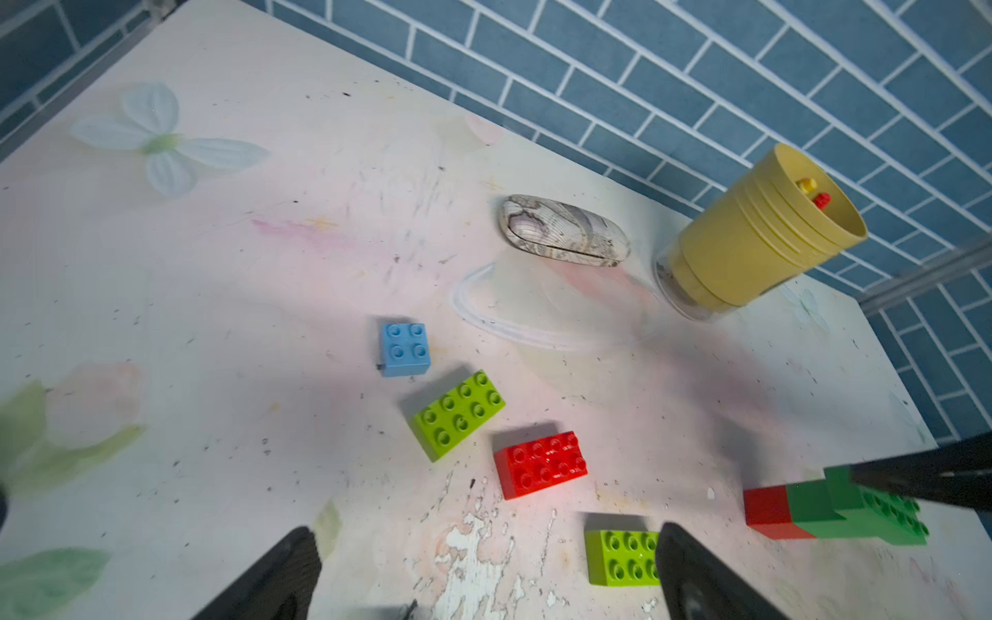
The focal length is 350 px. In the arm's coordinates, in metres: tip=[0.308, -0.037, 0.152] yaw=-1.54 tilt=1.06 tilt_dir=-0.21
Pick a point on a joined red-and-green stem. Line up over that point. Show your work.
Joined red-and-green stem: at (826, 507)
Going straight down, the gripper lands at: (390, 544)
Error right in the picture ~ 0.319 m
Error up in the picture ~ 0.022 m
Picture right, in the arm's axes = (cos(yaw), sin(yaw)) = (cos(-1.54), sin(-1.54)) = (0.031, -1.000)
Picture up, in the arm's axes = (-sin(yaw), cos(yaw)) = (1.000, 0.031)
Move = error right * picture right + error up * picture up = 0.319 * (0.031, -1.000) + 0.022 * (1.000, 0.031) = (0.032, -0.318) m
Target = tip + move = (0.308, -0.037) + (0.032, -0.318) = (0.340, -0.355) m
Length of the move = sqrt(0.032**2 + (-0.318)**2) = 0.320 m
Lined up before moving (within 0.02 m)? 0.320 >= 0.02, so no
